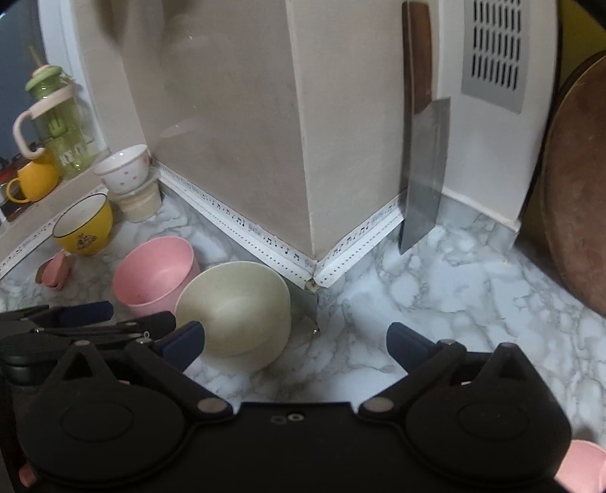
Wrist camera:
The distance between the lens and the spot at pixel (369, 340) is 27.4 cm.
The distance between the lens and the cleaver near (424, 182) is 30.5 cm.
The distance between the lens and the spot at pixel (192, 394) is 6.0 cm.
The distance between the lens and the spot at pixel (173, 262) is 35.4 cm.
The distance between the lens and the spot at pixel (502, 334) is 25.1 cm.
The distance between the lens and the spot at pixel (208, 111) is 24.4 cm.
